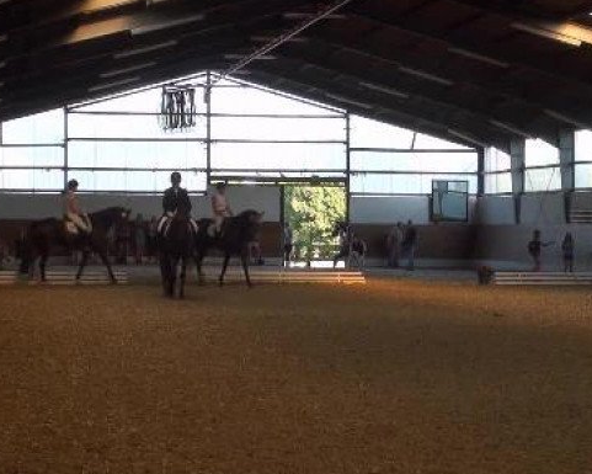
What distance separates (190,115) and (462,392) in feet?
74.1

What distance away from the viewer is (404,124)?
43938mm

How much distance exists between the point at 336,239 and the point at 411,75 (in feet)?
52.8

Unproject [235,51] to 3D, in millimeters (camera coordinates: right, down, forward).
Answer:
(-1918, -5914, 36682)

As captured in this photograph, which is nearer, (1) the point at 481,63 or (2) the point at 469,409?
(2) the point at 469,409

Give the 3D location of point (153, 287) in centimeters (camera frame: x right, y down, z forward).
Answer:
(-301, 107, 2431)

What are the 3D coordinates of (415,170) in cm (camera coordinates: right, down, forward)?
(460, -256, 4426)

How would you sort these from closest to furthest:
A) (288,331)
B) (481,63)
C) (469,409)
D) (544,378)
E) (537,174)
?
(469,409) → (544,378) → (288,331) → (481,63) → (537,174)

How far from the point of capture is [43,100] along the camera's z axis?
3916 cm

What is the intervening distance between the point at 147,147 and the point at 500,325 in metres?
28.7

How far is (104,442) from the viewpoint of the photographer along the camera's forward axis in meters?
6.78

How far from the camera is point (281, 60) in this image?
3931cm

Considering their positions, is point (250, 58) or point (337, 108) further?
point (337, 108)

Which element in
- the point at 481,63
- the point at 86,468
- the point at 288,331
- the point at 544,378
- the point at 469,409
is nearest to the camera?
the point at 86,468

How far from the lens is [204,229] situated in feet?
80.5

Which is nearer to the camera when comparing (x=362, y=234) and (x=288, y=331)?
(x=288, y=331)

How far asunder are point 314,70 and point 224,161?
17.6 ft

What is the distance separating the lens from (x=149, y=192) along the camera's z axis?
1684 inches

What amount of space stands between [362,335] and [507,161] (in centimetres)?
3056

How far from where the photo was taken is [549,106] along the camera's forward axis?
116 feet

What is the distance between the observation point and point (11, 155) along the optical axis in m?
42.3

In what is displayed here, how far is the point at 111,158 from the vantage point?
1679 inches

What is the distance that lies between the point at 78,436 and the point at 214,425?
894 millimetres
